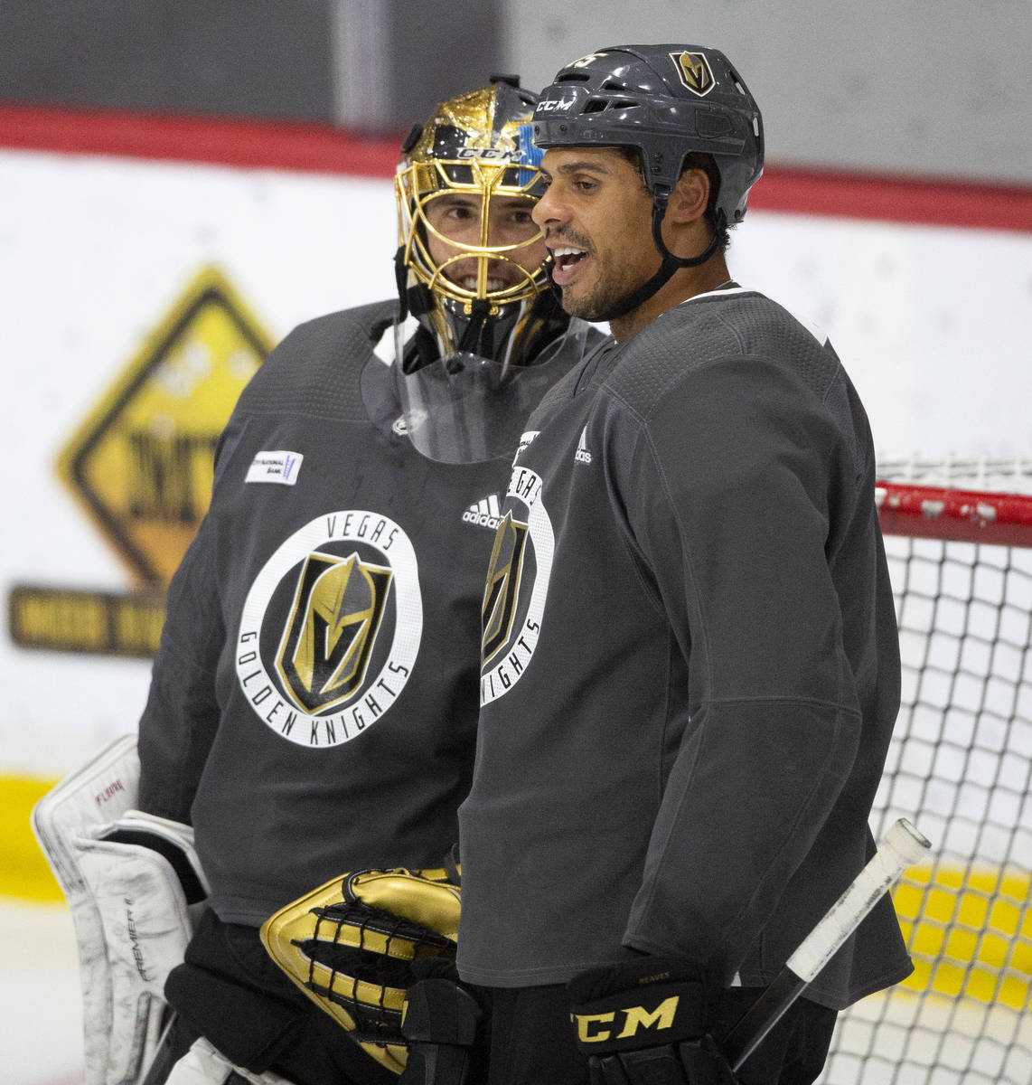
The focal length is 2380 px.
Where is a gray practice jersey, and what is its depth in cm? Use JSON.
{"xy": [682, 665], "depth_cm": 254.3}
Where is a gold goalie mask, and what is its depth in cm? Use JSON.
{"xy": [476, 278], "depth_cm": 322.6}
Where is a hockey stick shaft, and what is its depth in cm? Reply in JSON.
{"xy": [826, 939], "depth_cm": 243.9}
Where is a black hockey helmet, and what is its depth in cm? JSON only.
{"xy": [659, 127], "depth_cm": 267.2}
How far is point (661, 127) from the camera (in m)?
2.674
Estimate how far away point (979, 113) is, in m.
4.815
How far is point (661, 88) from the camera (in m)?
2.694
